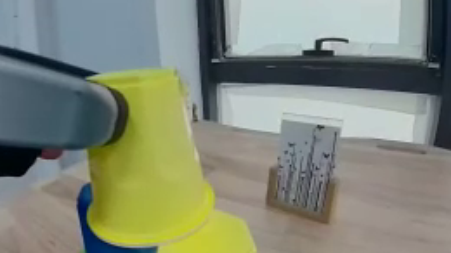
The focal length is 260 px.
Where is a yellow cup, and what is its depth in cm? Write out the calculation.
Location: (153, 194)
Edges: (150, 70), (150, 245)
Span in the image = 245 − 70 = 175 px
True span ≈ 8.0 cm
Depth = focal length × true span ÷ span in the image = 260 × 8.0 ÷ 175 = 11.9 cm
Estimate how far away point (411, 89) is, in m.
0.72
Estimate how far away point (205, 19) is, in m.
1.03
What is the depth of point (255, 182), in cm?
46.9
